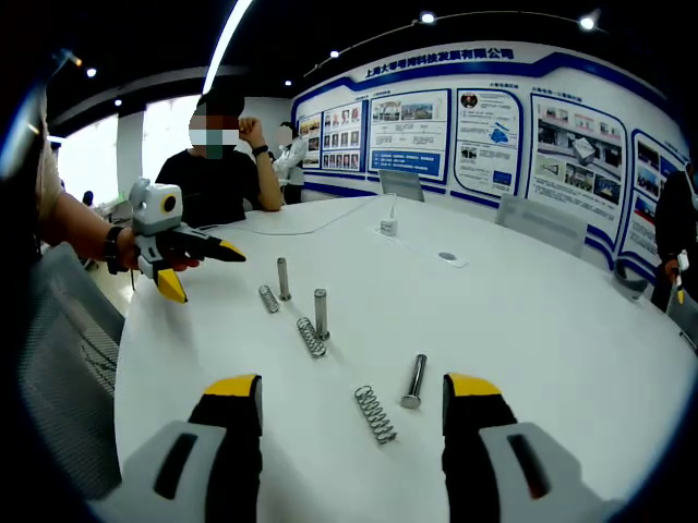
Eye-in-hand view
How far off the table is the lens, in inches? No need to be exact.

About 7 inches

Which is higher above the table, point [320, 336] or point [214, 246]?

Point [214, 246]

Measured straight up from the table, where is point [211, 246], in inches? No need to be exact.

About 3 inches

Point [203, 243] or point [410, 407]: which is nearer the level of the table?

Point [410, 407]

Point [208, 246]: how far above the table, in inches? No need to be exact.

About 3 inches

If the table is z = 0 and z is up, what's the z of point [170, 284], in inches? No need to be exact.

About 3 inches

